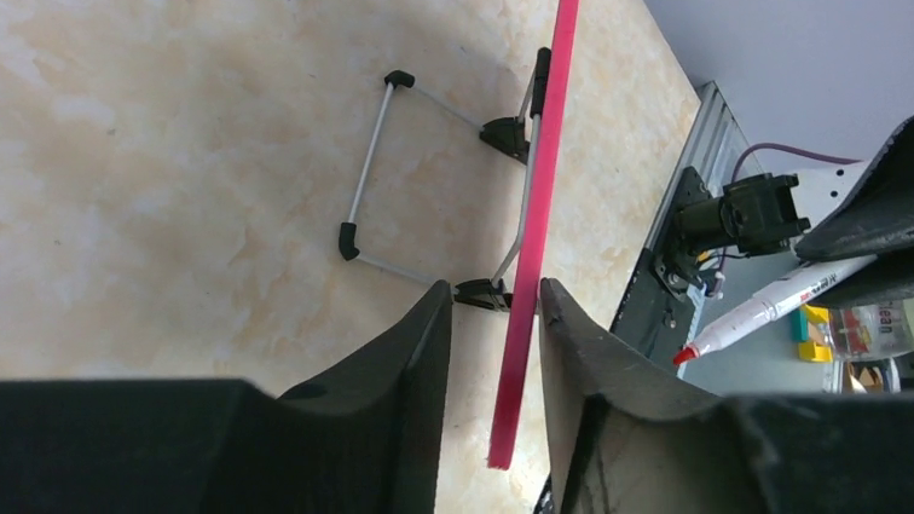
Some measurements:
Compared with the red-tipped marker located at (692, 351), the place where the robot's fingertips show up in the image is higher.
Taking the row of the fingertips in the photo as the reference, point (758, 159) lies above it.
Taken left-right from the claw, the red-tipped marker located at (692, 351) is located 2.4in to the right.
